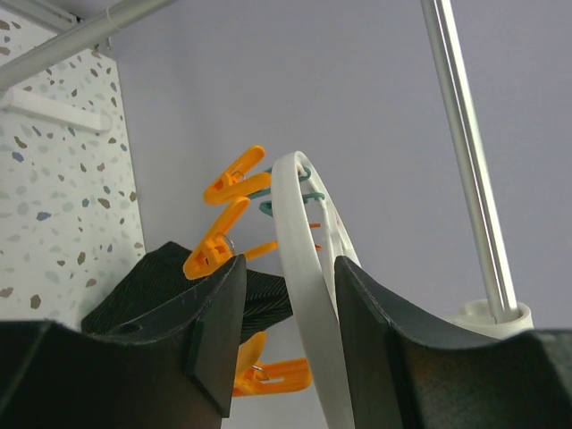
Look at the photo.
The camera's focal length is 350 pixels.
Q: From the camera's viewpoint, is point x=216, y=40 closer in than point x=417, y=182? Answer yes or no.
A: no
Q: From the camera's viewpoint, is point x=262, y=266 closer in than point x=525, y=51? Answer yes or no.
A: no
Q: How far apart are point x=373, y=163 and point x=147, y=292 in real space, point to point, in cm?
A: 38.1 cm
Q: Checking: how far is point x=147, y=292 from my camera right now, in cm?
A: 50.8 cm
Q: Not the pixel distance, the real one: how far is point x=525, y=51 from point x=262, y=266, in cm?
A: 47.7 cm
Q: 31 cm — is point x=373, y=163 closer than that to the camera? Answer yes or no.
A: no
Q: What distance is point x=336, y=109 from the camera at, in cm?
A: 53.6 cm
